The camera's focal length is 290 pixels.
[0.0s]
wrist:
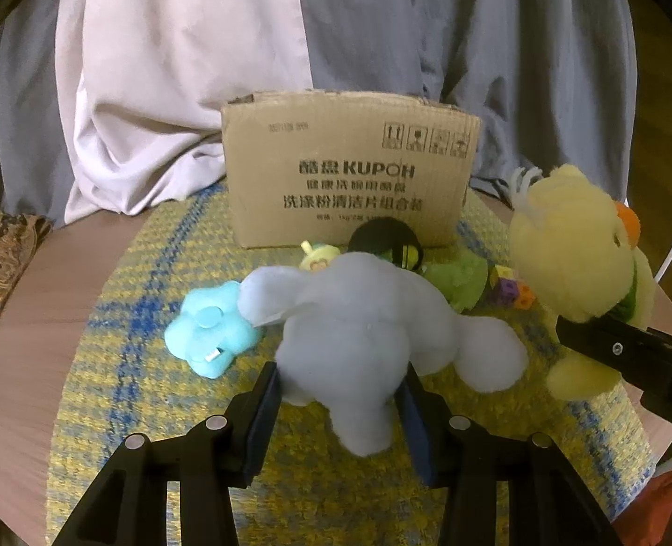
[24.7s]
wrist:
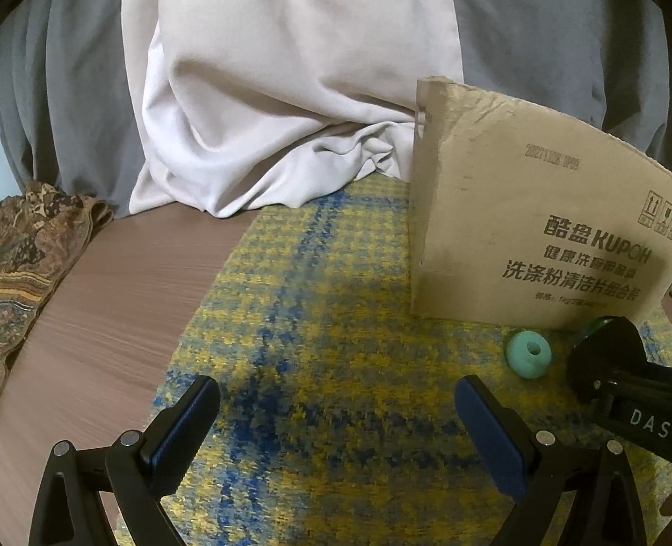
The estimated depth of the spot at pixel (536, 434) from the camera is 6 centimetres.
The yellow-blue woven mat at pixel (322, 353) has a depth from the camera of 18 centimetres.
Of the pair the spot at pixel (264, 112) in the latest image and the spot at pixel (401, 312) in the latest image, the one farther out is the spot at pixel (264, 112) in the latest image.
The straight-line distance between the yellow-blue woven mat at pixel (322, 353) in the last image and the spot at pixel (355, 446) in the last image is 6 centimetres.
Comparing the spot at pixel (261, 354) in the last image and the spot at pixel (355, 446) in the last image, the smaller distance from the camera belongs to the spot at pixel (355, 446) in the last image.
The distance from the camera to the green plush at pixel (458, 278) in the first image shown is 21 centimetres.
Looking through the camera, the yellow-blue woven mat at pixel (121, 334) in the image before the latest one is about 20 centimetres away.
